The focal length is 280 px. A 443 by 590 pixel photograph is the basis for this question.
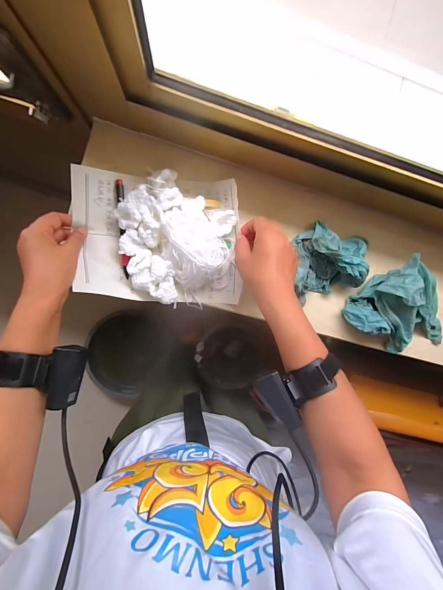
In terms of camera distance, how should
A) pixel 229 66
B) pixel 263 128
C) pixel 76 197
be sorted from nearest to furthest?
pixel 263 128
pixel 76 197
pixel 229 66

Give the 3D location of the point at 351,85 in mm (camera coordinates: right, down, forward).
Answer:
(226, -362, 484)

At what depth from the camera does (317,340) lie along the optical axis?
34.1 cm

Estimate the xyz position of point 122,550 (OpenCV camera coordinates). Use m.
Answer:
(-0.071, 0.183, 0.206)

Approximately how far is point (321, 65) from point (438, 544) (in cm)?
198.2

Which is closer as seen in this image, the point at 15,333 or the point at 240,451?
the point at 15,333

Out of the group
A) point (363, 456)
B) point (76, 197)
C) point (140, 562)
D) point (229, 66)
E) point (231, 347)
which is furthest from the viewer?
point (231, 347)

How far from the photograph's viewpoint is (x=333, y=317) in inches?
18.70

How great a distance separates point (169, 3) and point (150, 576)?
694 mm

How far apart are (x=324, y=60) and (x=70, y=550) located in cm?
70.1

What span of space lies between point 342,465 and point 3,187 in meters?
1.697

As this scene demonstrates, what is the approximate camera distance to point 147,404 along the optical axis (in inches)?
25.59

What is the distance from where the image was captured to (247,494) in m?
0.273

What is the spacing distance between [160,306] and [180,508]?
1.052 meters

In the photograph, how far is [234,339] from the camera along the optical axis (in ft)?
4.516

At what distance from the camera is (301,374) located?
1.061 feet

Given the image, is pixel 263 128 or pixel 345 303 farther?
pixel 345 303

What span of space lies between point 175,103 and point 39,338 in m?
0.318

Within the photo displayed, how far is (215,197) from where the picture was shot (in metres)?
0.432

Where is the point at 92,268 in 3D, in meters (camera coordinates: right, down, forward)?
(-0.180, -0.037, 0.397)

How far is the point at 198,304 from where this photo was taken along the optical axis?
0.444 meters

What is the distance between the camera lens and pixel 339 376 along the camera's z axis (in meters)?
0.324
